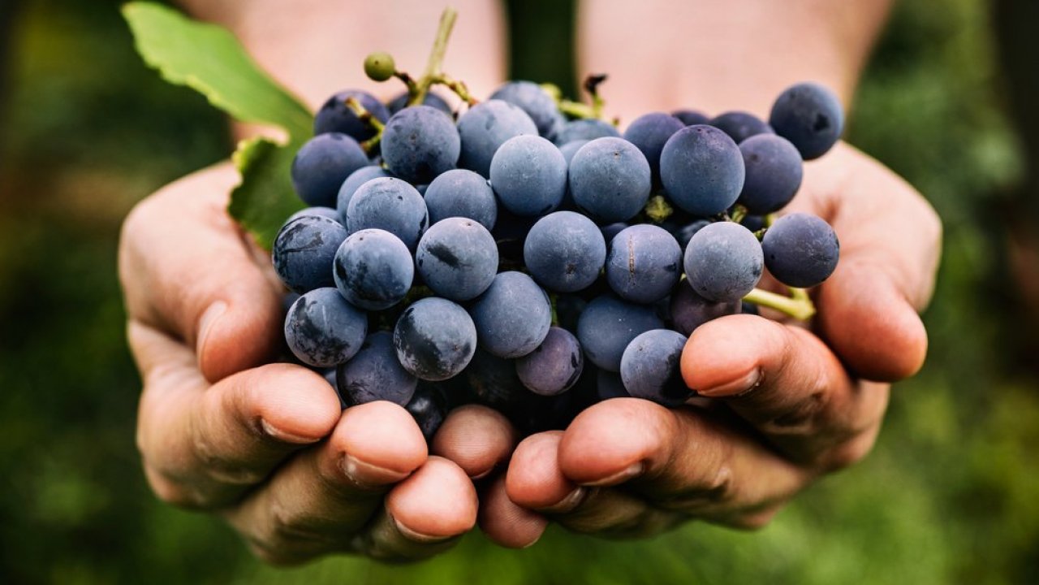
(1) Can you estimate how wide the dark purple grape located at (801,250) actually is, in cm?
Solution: 1.6
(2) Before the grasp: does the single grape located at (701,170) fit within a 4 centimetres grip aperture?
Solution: yes
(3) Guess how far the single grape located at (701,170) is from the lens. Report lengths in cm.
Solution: 25.1
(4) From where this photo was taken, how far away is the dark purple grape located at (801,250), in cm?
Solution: 25.0
